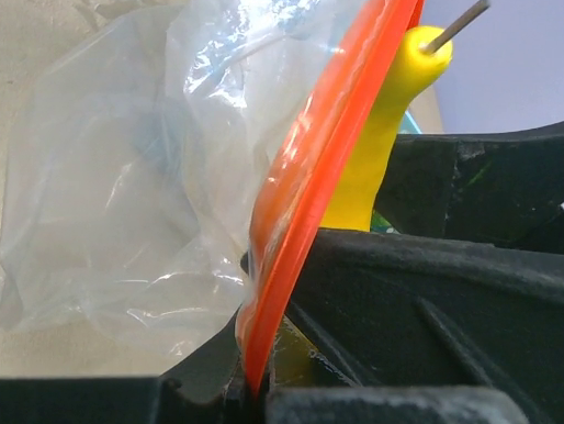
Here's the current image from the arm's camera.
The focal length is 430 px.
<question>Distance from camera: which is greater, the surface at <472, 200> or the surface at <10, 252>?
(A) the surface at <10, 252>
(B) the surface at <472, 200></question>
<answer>A</answer>
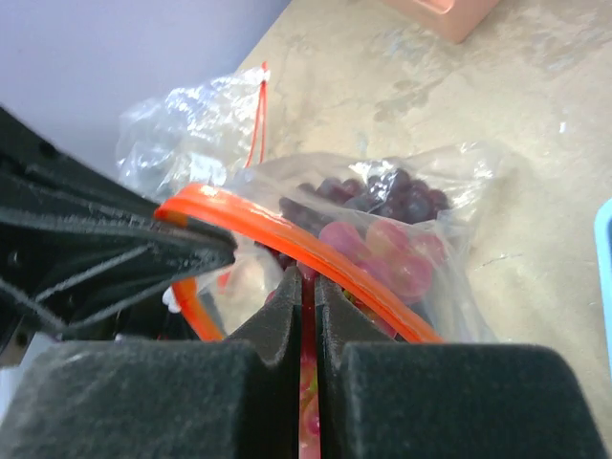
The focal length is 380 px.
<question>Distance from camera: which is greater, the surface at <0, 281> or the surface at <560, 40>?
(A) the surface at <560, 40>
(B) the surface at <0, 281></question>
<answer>A</answer>
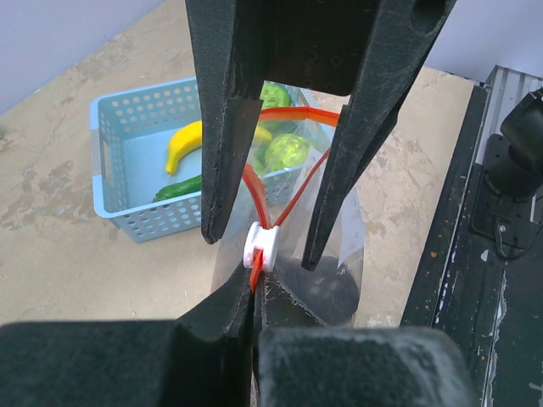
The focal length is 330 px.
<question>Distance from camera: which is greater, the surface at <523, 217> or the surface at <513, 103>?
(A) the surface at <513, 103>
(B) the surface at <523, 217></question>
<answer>A</answer>
